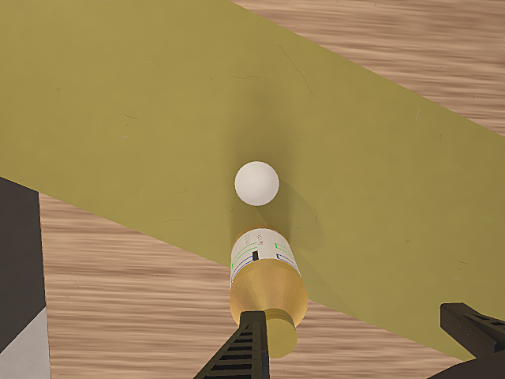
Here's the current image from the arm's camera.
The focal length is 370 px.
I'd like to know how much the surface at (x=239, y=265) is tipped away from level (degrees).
Roughly 90 deg.
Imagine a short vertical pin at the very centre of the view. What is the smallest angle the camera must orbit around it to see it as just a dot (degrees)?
Roughly 13 deg.
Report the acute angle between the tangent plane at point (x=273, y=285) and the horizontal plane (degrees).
Roughly 59 deg.
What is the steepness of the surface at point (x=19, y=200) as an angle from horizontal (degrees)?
Roughly 90 deg.
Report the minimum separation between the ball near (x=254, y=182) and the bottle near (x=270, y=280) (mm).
Roughly 27 mm.
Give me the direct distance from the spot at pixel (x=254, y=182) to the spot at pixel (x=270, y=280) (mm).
Roughly 97 mm.
